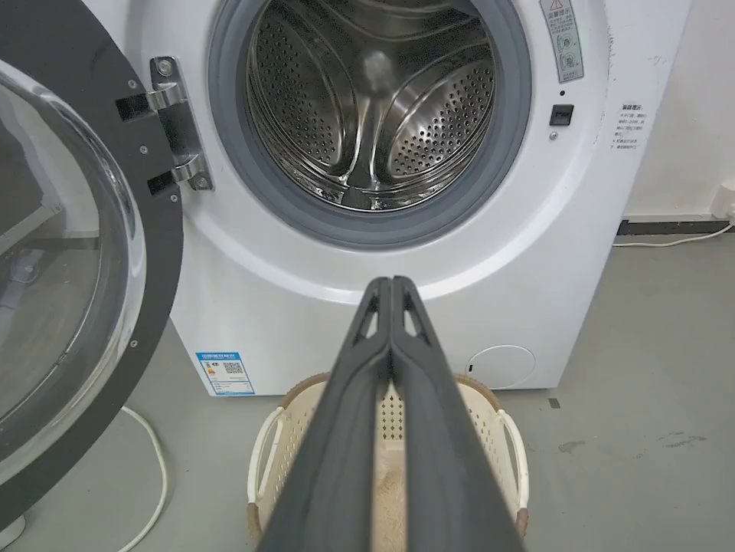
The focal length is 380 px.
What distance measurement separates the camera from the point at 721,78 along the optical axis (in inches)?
29.89

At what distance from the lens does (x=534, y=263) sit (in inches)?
18.34

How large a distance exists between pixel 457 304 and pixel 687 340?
57.5cm

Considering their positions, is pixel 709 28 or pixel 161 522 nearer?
pixel 161 522

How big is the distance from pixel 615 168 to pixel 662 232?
2.715 feet

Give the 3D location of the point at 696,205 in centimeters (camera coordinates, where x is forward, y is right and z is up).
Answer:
(94.5, 91.7, 19.6)

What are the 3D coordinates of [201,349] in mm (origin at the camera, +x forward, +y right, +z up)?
(592, -255, -112)

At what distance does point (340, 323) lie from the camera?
21.44 inches

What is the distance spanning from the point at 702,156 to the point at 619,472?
2.787ft

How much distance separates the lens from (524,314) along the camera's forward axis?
519mm

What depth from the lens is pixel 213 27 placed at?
1.163ft

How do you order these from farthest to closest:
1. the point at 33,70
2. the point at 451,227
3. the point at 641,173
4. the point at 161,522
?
the point at 641,173 > the point at 161,522 > the point at 451,227 > the point at 33,70

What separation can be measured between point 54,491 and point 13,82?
2.062 feet

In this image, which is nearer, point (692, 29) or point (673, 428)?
point (673, 428)

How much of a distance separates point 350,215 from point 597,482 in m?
0.529

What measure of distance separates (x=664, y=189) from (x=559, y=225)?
77.6 cm

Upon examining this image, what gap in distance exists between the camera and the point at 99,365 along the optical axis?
0.949 feet

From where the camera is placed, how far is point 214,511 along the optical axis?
547 mm

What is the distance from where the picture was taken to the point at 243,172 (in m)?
0.437

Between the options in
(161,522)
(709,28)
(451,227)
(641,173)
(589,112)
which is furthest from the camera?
(641,173)

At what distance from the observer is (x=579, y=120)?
1.234 ft

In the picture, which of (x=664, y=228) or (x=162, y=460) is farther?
(x=664, y=228)

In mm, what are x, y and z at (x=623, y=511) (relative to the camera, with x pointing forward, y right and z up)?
(487, 356, -331)
